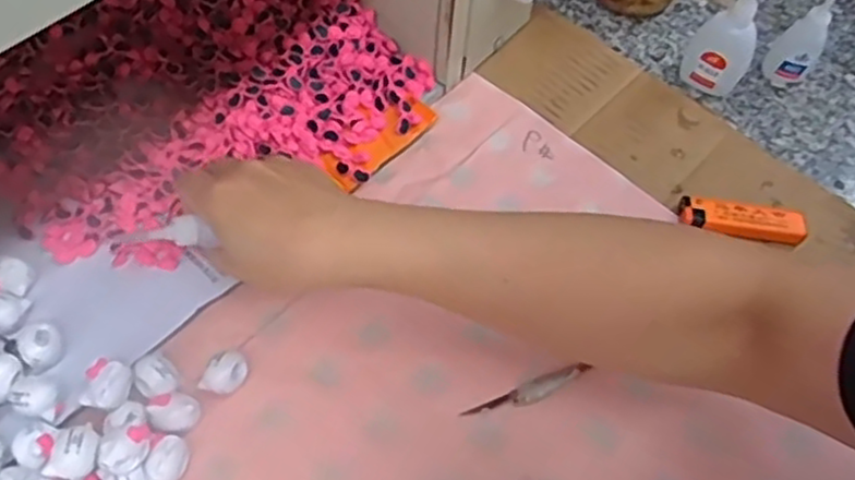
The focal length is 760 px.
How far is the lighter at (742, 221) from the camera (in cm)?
51.3
